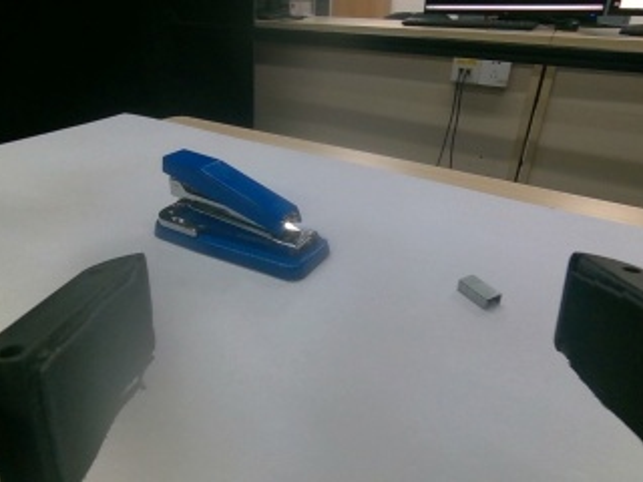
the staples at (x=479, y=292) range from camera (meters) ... 0.266
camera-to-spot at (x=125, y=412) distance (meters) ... 0.194
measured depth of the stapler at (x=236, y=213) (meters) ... 0.306
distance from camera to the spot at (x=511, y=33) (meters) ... 1.285
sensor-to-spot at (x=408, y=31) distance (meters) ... 1.367
